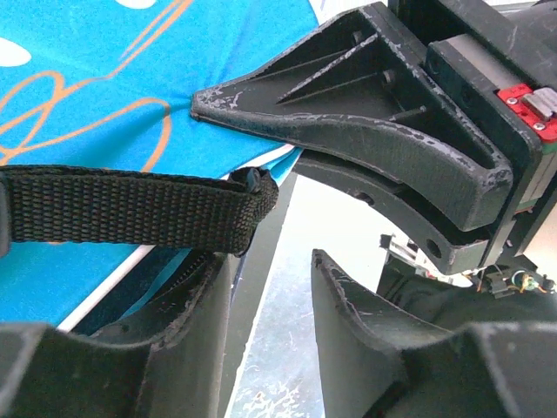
**Guess how far the point at <242, 27> is from the lens.**
183 mm

**Guess how far the point at <153, 305> is from the lens.**
88 mm

**Guess how far the point at <328, 347> is from the lens.**
95 mm

**Guess how far the point at <497, 343> is from the lens.**
33 mm

